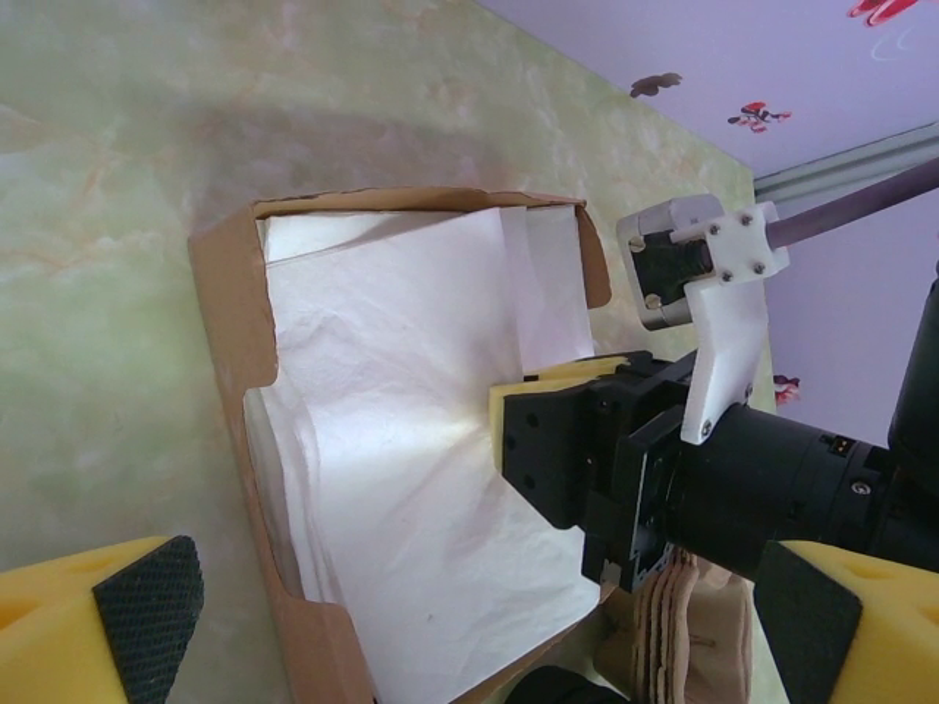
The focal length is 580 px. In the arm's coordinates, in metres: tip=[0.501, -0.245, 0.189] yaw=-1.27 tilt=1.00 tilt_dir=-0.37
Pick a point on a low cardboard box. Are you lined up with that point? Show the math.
Low cardboard box: pixel (228, 308)
Spot straight below the gripper: (165, 495)
Offset right in the picture ≈ 0.007 m
Offset up in the picture ≈ 0.069 m
Picture right, in the arm's axes = (cos(yaw), sin(yaw)) = (cos(-1.27), sin(-1.27)) = (0.296, -0.955)
Picture up, in the arm's axes = (-sin(yaw), cos(yaw)) = (0.955, 0.296)
Move = offset right · picture right + offset up · picture up = 0.007 · (0.296, -0.955) + 0.069 · (0.955, 0.296) = (0.068, 0.014) m
New position = tip + move = (0.501, -0.245) + (0.068, 0.014) = (0.569, -0.231) m
Distance to move = √(0.068² + 0.014²) = 0.069 m
Lined up (within 0.02 m)? 0.069 ≥ 0.02, so no
